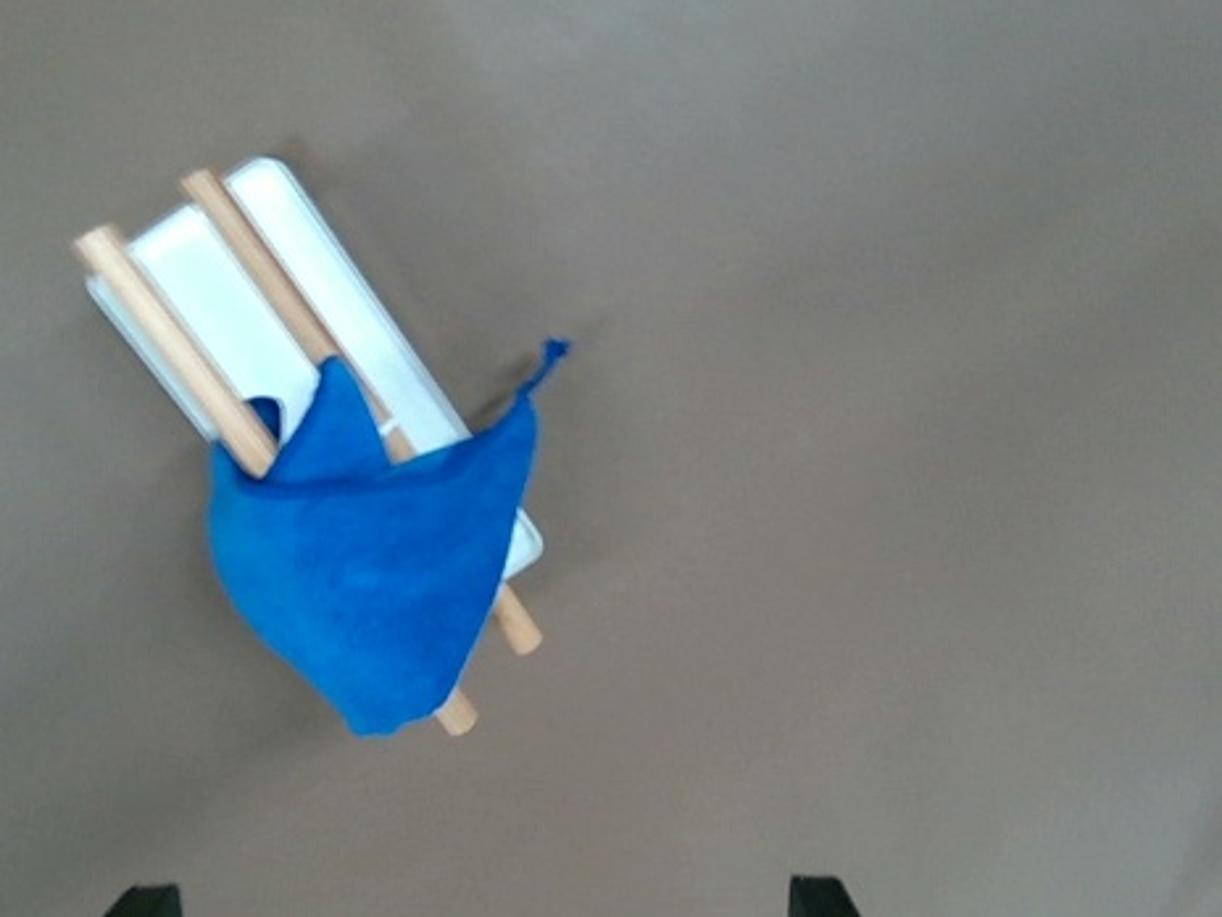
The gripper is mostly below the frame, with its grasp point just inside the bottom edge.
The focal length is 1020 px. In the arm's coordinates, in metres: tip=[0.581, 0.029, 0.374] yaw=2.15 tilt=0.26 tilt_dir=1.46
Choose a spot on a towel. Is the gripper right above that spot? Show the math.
Towel: pixel (370, 559)
Going straight down, the gripper lands at: (403, 523)
Offset right in the picture ≈ -0.013 m
Offset up in the picture ≈ -0.011 m
Picture right, in the arm's axes = (cos(yaw), sin(yaw)) = (cos(2.15), sin(2.15)) = (-0.547, 0.837)
Picture up, in the arm's axes = (-sin(yaw), cos(yaw)) = (-0.837, -0.547)
Move = offset right * picture right + offset up * picture up = -0.013 * (-0.547, 0.837) + (-0.011) * (-0.837, -0.547) = (0.016, -0.005) m
Goal = tip + move = (0.581, 0.029) + (0.016, -0.005) = (0.597, 0.024) m
Length of the move = sqrt(0.016^2 + (-0.005)^2) = 0.017 m
Lined up (within 0.02 m)? 0.017 < 0.02, so yes
